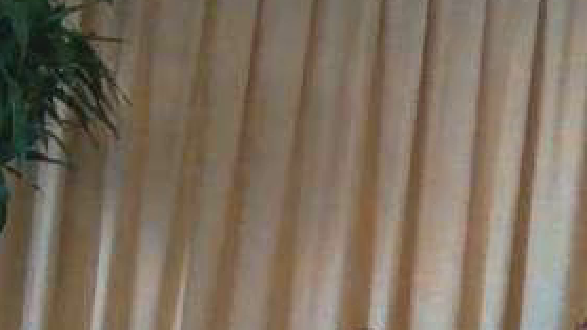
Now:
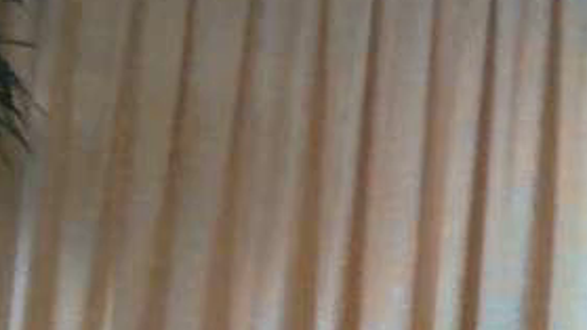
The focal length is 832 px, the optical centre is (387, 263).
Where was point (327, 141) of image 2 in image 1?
[384, 128]
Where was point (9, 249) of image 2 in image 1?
[95, 224]
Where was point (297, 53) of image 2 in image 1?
[358, 45]
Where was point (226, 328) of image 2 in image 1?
[289, 300]
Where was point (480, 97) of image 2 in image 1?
[529, 87]
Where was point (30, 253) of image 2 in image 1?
[113, 228]
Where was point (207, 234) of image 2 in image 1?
[273, 213]
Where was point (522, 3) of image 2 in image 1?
out of view
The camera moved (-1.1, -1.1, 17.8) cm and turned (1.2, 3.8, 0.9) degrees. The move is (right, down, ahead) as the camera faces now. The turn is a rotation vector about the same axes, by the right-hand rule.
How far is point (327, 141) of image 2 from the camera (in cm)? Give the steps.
Same point in image 1: (384, 128)
Lens distortion: small
Without the rotation = (384, 128) rotated by (-1.2, -3.8, -0.9) degrees = (327, 146)
Shift in y = 146 − 141 = 5 px, too small to triangulate
Estimated depth ≈ 242.3 cm
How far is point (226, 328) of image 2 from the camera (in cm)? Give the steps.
Same point in image 1: (289, 300)
Lens distortion: small
Without the rotation = (289, 300) rotated by (-1.2, -3.8, -0.9) degrees = (233, 320)
Shift in y = 320 − 328 = -8 px, too small to triangulate
Estimated depth ≈ 238.7 cm
